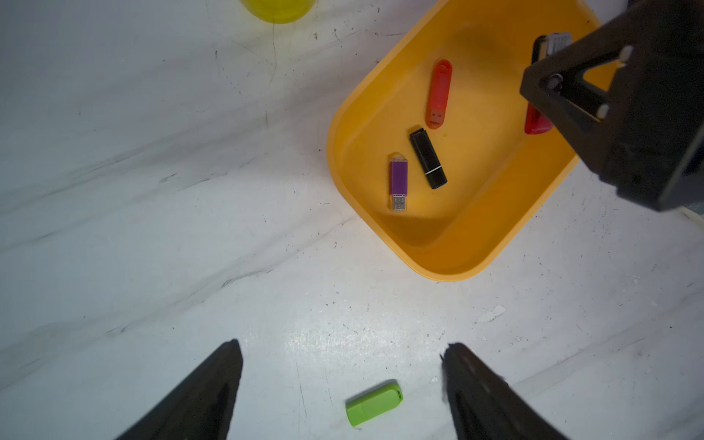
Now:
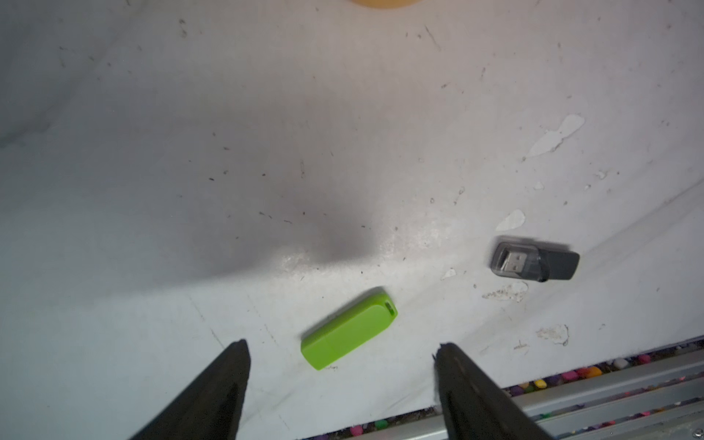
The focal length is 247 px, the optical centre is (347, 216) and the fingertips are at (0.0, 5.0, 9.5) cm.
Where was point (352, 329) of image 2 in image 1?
[377, 402]
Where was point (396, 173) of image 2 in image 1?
[411, 318]
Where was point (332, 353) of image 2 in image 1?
[363, 416]
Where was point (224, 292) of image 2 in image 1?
[314, 363]
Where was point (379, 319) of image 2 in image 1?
[392, 400]
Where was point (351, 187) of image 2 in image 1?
[389, 321]
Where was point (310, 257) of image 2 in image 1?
[362, 353]
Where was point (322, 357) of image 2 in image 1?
[356, 418]
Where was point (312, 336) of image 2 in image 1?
[354, 402]
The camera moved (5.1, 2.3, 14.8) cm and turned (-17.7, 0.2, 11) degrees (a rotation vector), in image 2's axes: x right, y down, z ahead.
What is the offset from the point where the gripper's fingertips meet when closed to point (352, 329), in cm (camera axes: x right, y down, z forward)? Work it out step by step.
In image 1: (377, 402)
Lens distortion: small, but non-square pixels can throw off triangulation
Depth ≈ 14.1 cm
Right of the camera ≈ 0.3 cm
Down from the camera ≈ 6.0 cm
From the fingertips = (right, down, depth) − fingertips = (0.3, 6.0, 14.1) − (0.0, 5.0, 9.5) = (0.3, 1.0, 4.6) cm
Is that point where the fingertips would close? no
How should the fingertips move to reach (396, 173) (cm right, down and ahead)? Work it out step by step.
In image 1: (411, 318)
Lens distortion: small, but non-square pixels can throw off triangulation
Depth ≈ 12.6 cm
Right of the camera = (x − centre x) × depth ÷ focal length = (396 − 347) × 12.6 ÷ 247 = 2.5 cm
Down from the camera = (y − centre y) × depth ÷ focal length = (173 − 216) × 12.6 ÷ 247 = -2.2 cm
From the fingertips = (right, down, depth) − fingertips = (2.5, -2.2, 12.6) − (0.0, 5.0, 9.5) = (2.5, -7.2, 3.1) cm
Is that point where the fingertips would close? no
